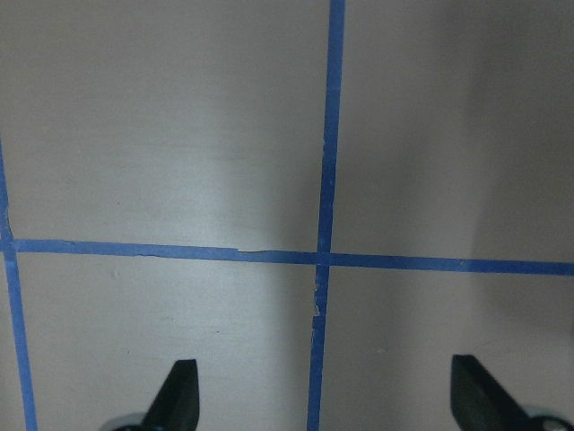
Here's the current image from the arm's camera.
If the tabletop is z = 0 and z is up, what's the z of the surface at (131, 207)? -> 0.000 m
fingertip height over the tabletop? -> 0.152 m
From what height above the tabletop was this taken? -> 0.296 m
